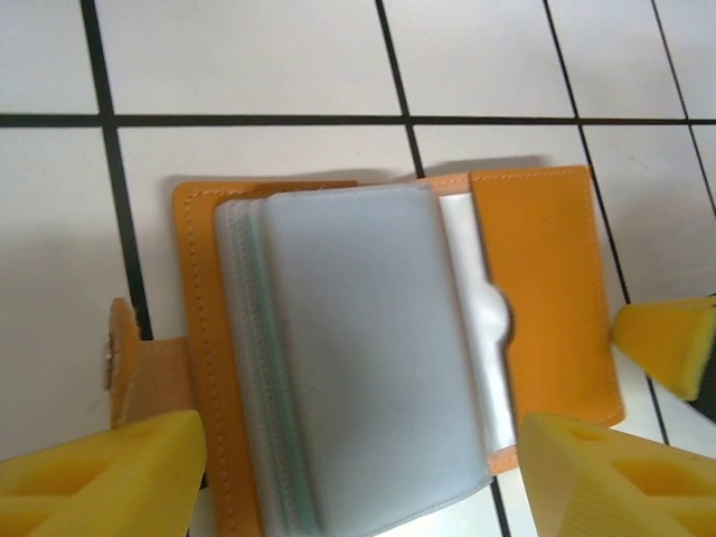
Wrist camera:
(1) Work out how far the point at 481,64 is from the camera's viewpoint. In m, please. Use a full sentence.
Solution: The point at 481,64 sits 0.188 metres from the camera.
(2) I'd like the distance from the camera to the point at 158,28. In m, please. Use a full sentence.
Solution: Seen from the camera, the point at 158,28 lies at a depth of 0.131 metres.
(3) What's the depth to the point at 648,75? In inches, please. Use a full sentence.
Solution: Looking through the camera, the point at 648,75 is about 9.7 inches away.
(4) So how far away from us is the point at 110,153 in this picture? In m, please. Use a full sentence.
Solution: The distance from the camera to the point at 110,153 is 0.119 metres.
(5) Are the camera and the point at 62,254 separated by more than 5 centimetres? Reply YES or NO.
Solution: YES
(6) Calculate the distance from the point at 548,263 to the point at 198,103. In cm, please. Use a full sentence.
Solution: The real-world distance between the point at 548,263 and the point at 198,103 is approximately 13.3 centimetres.
